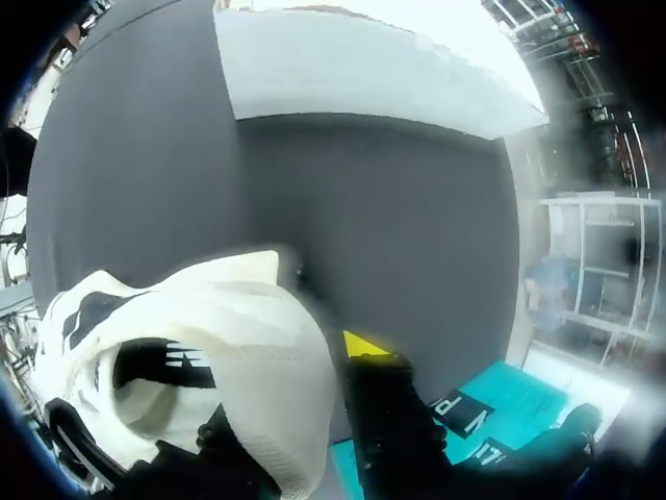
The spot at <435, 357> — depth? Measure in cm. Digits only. 19.9
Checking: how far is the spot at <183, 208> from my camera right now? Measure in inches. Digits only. 5.2
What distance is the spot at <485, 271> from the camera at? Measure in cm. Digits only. 20.6
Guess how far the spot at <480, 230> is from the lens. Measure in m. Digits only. 0.198
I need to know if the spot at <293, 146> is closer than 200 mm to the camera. Yes.
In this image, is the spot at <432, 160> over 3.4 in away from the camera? Yes.
